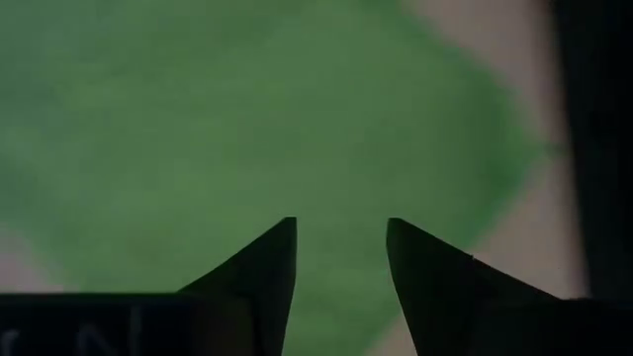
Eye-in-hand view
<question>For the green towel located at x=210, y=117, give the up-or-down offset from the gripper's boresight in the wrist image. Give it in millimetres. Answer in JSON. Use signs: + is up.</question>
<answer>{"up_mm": 32}</answer>
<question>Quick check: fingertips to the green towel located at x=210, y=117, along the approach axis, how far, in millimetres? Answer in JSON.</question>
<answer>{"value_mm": 55}</answer>
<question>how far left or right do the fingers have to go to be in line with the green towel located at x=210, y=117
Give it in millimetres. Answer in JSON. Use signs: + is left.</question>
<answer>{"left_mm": 62}</answer>
